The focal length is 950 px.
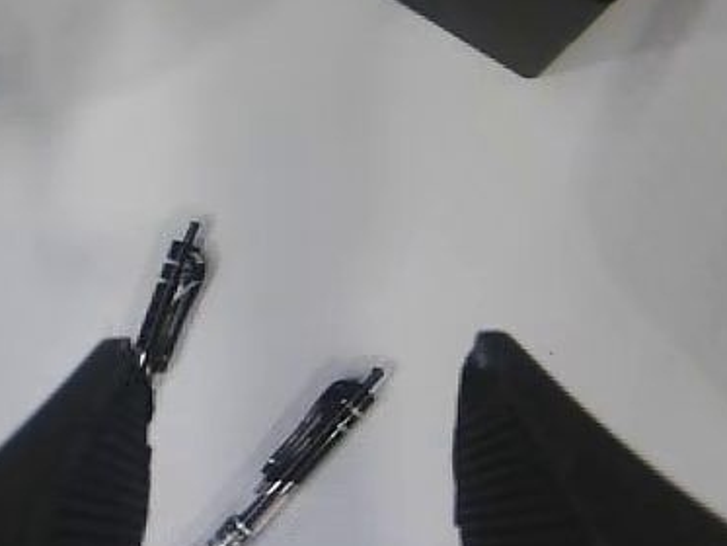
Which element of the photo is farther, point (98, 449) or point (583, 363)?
point (583, 363)

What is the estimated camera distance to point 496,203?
373 mm

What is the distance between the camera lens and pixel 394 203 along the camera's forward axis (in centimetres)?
37.2

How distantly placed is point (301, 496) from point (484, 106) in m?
0.164

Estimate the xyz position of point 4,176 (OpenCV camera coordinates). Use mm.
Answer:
(-141, -38, 368)

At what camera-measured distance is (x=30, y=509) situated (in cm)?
8.0

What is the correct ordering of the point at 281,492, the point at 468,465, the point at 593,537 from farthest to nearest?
the point at 281,492
the point at 468,465
the point at 593,537

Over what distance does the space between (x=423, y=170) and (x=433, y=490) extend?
11.9 centimetres

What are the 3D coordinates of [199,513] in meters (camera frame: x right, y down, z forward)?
(-0.061, 0.089, 0.366)

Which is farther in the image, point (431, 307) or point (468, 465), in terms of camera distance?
point (431, 307)

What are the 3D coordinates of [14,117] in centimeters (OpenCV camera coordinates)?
(-13.9, -6.1, 36.9)

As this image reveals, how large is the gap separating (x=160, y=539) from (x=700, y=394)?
20.7 cm

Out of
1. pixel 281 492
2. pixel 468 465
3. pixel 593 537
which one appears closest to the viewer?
pixel 593 537

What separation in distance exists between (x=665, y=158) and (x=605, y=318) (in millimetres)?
66

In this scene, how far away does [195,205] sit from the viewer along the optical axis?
0.370 metres

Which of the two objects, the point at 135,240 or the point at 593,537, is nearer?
the point at 593,537

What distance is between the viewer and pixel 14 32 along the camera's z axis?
370mm

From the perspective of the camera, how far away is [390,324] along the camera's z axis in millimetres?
370

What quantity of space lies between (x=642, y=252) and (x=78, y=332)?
217 millimetres

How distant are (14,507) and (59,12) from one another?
1.081 ft

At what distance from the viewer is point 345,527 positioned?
0.367 m

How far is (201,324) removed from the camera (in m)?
0.368

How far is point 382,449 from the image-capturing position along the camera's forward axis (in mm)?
369
